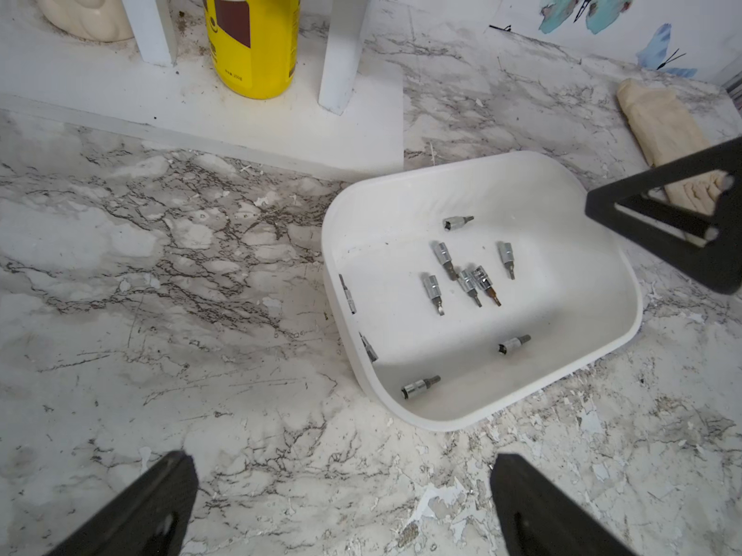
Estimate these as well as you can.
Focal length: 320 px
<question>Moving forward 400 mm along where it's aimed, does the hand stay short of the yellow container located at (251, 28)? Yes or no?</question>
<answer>no</answer>
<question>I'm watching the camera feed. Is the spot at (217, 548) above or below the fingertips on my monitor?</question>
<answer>below</answer>
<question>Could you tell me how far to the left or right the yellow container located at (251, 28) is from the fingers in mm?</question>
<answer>left: 66 mm</answer>
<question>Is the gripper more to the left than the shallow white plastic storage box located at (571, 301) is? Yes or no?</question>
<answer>yes</answer>
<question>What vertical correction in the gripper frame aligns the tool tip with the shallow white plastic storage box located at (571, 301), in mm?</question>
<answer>down: 61 mm</answer>
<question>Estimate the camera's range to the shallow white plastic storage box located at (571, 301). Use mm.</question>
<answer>307 mm</answer>
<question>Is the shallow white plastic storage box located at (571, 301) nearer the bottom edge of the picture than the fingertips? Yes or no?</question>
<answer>no</answer>
